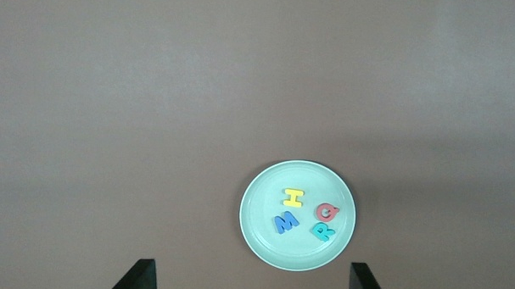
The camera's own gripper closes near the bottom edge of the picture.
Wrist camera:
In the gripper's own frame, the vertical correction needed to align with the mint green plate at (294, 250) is 0.15m down.
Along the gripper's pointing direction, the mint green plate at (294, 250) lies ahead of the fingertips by 0.42m.
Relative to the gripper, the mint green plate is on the right.
